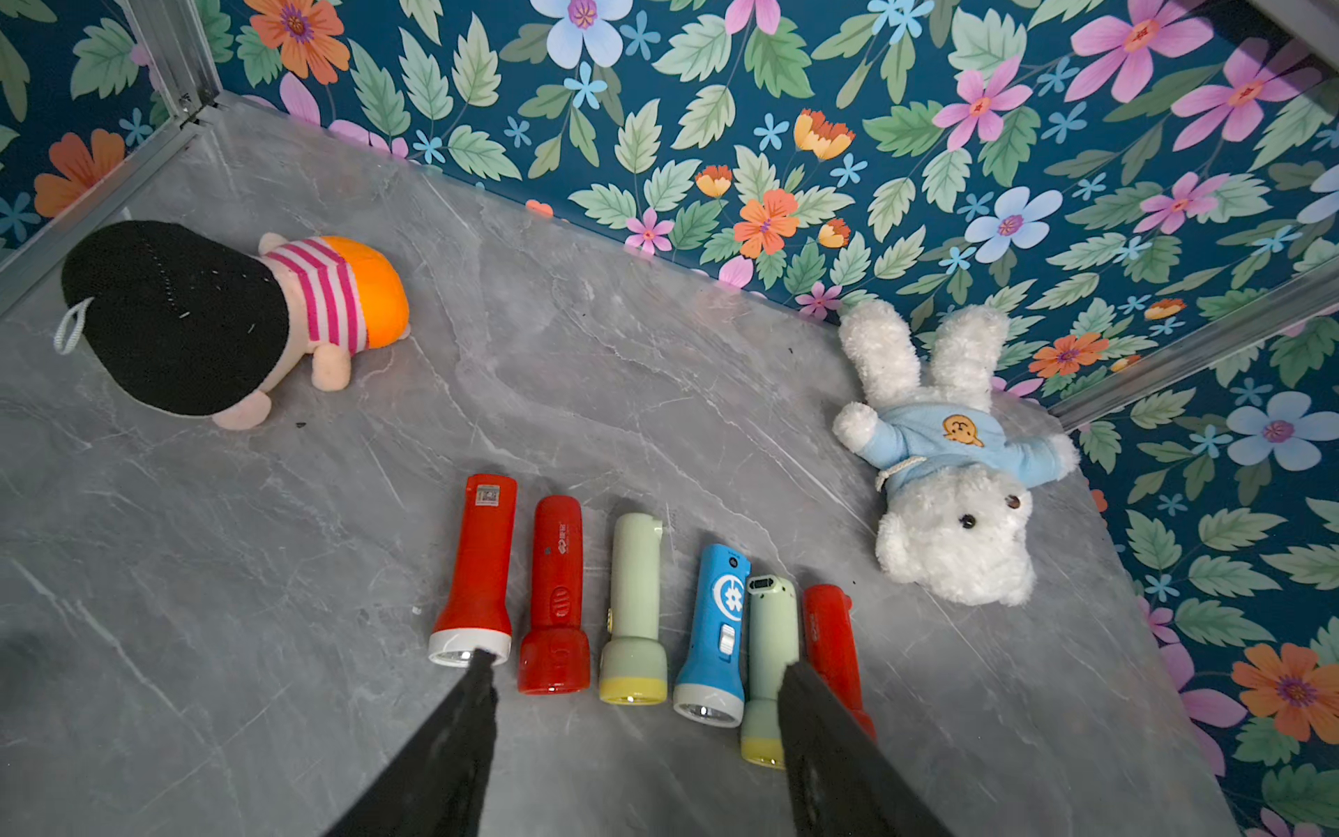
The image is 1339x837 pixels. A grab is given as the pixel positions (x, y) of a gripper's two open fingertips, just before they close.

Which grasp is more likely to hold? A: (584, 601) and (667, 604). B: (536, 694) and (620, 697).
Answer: A

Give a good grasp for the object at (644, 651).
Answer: [[590, 603], [663, 609]]

